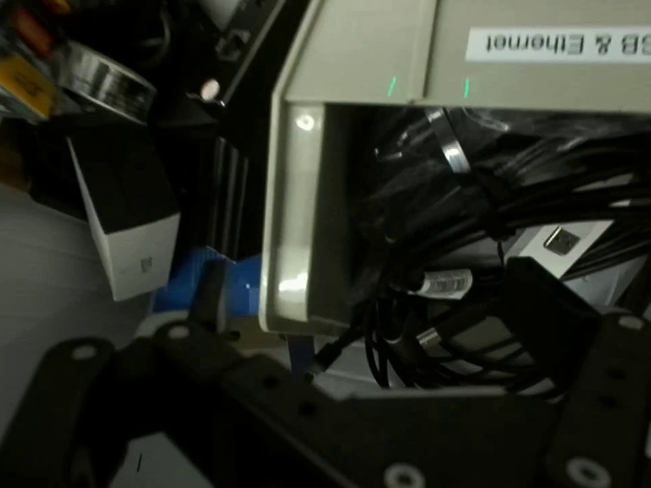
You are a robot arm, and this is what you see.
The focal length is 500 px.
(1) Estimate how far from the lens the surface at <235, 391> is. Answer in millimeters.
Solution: 88
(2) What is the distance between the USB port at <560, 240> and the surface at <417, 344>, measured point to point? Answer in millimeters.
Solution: 113
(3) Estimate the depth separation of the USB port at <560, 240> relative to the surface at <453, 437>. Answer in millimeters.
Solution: 207
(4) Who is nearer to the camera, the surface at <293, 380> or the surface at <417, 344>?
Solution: surface at <293, 380>
